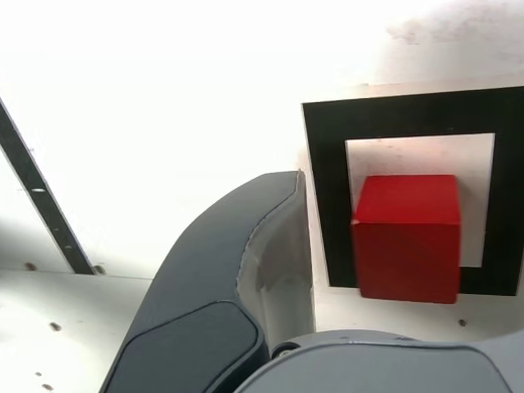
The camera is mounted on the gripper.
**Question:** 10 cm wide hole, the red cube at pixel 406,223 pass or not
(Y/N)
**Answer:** Y

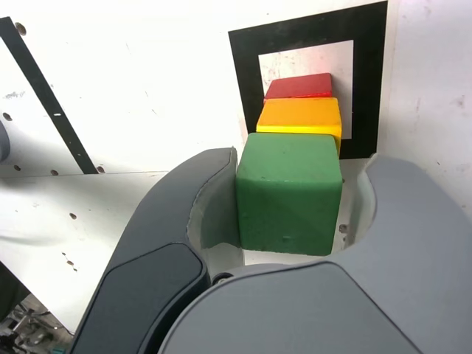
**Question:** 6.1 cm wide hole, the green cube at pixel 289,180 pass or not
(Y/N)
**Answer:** Y

